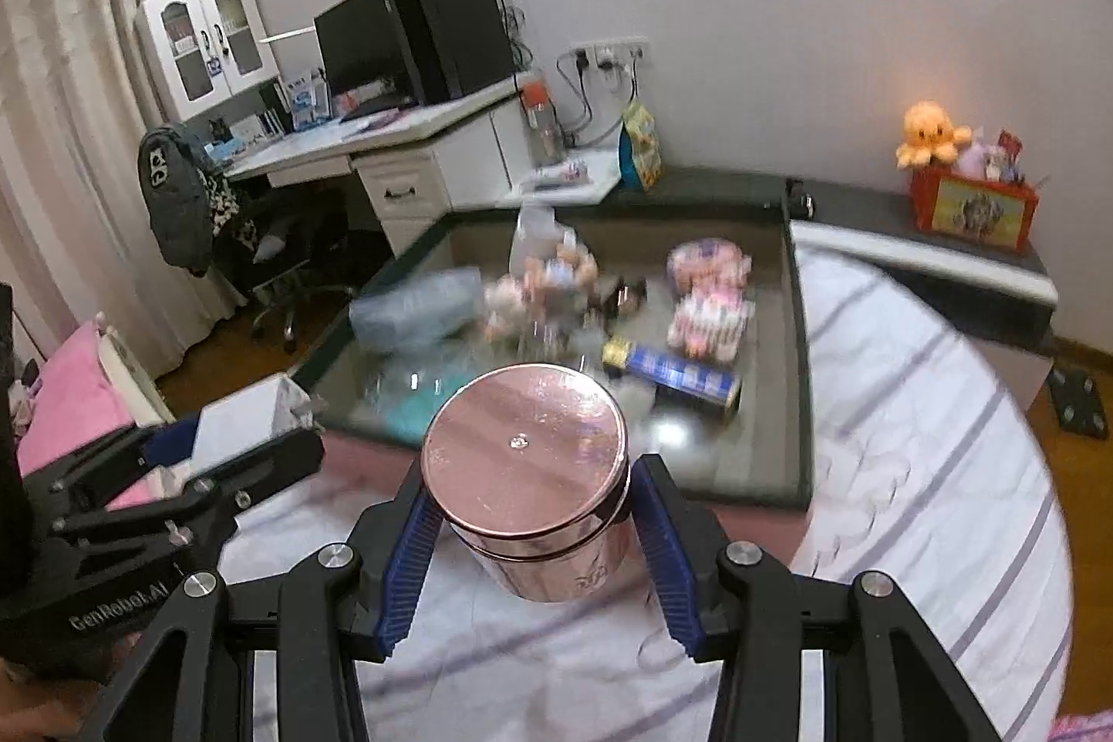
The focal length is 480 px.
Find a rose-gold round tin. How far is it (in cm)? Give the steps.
Location: (525, 467)
Endpoints: (426, 485), (628, 480)
Size in pixels = √((628 − 426)² + (485 − 480)²) = 202 px
True size ≈ 4.3 cm
Distance = focal length × true size / size in pixels = 480 × 4.3 / 202 = 10.2 cm
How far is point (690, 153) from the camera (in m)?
1.248
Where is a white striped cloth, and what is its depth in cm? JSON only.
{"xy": [507, 707], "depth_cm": 15.2}
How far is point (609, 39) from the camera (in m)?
1.131
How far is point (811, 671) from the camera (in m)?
0.130
